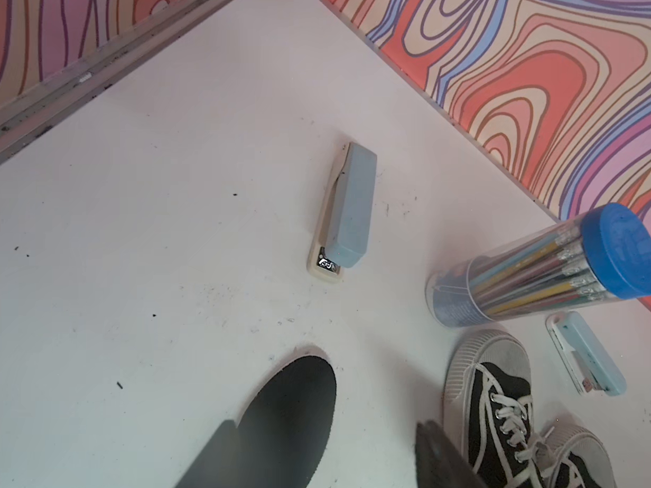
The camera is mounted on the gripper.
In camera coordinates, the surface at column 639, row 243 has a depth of 27.0 cm.
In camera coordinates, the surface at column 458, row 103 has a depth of 57.2 cm.
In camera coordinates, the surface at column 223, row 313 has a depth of 32.7 cm.
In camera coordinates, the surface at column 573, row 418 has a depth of 46.7 cm.
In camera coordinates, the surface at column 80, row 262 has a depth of 29.3 cm.
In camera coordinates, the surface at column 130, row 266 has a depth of 30.8 cm.
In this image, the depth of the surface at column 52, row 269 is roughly 28.4 cm.
